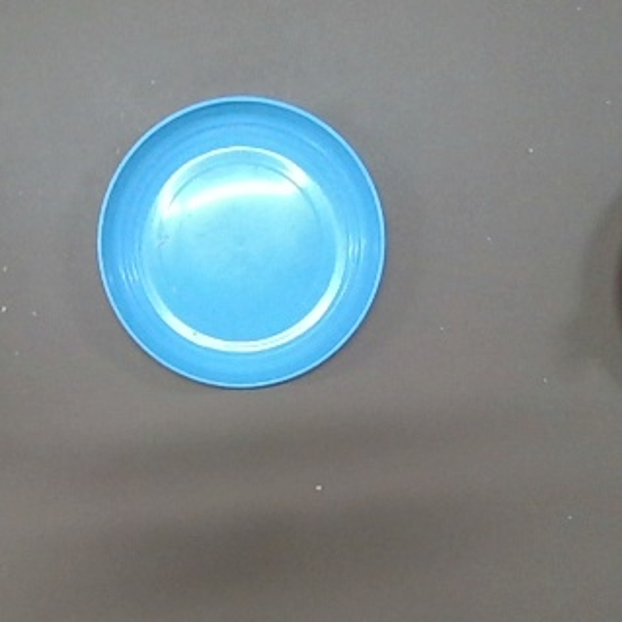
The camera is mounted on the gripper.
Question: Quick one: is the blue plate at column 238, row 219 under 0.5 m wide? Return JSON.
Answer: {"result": true}

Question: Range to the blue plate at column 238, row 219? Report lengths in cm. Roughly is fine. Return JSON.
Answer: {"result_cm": 54}

